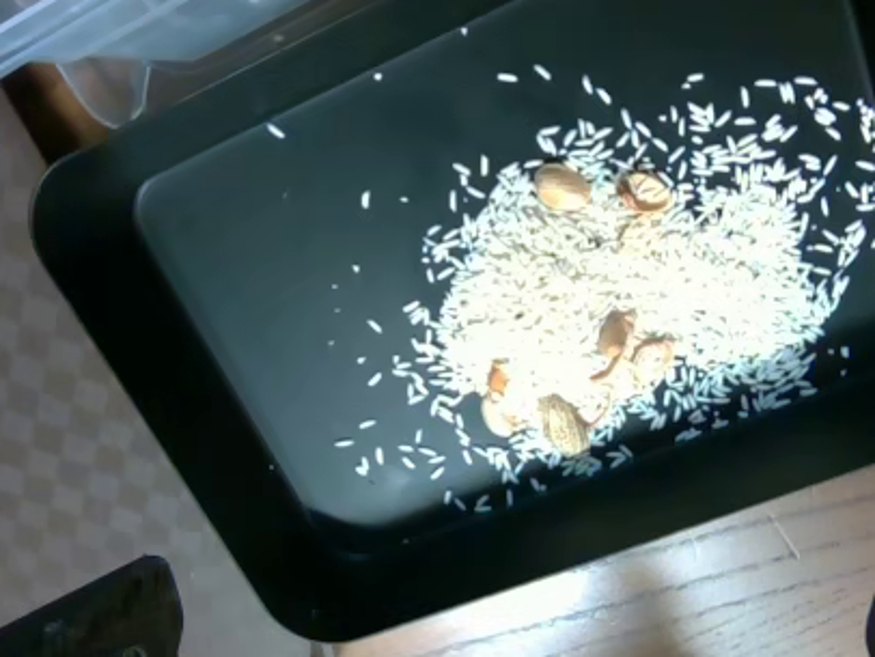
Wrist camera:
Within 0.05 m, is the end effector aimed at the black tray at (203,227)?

no

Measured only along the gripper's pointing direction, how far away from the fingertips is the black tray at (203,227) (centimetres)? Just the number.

17.1

